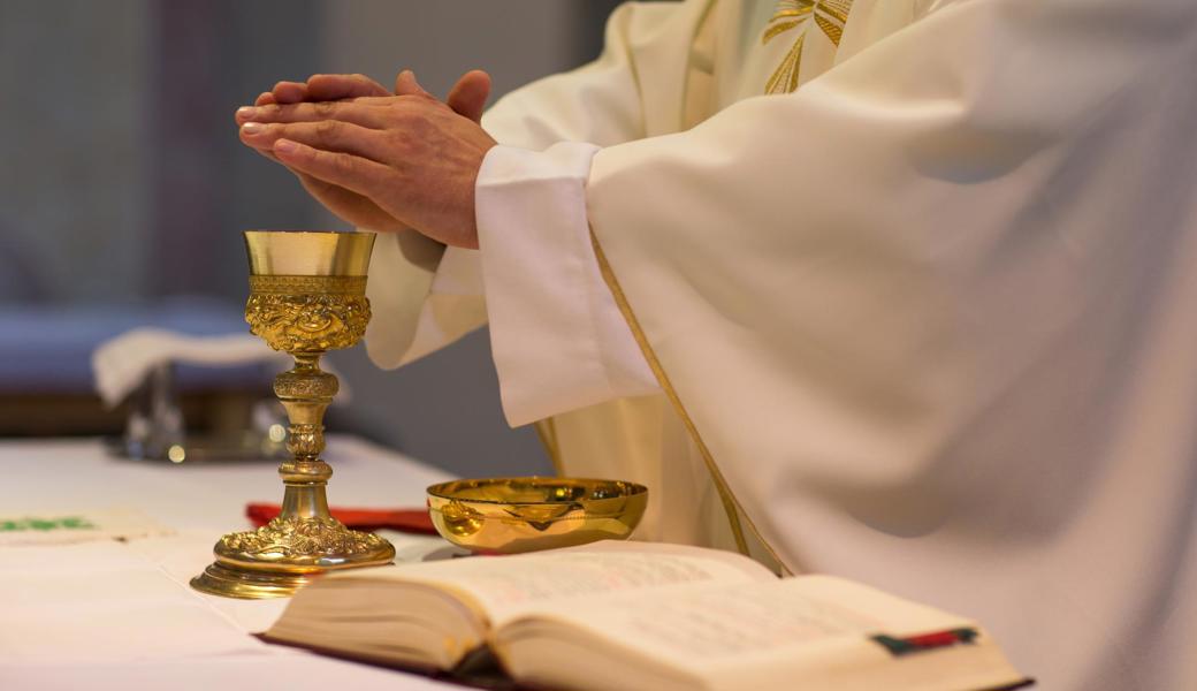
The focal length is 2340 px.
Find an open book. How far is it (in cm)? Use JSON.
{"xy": [640, 627], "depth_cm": 122.7}
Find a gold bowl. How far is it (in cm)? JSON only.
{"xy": [535, 511], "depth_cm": 152.2}
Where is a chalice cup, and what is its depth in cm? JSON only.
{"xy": [299, 327], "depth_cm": 151.6}
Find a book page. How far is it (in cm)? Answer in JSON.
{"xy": [754, 620], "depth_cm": 124.7}
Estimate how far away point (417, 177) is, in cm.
157.6
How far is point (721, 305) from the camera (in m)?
1.54
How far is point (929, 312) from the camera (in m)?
1.50
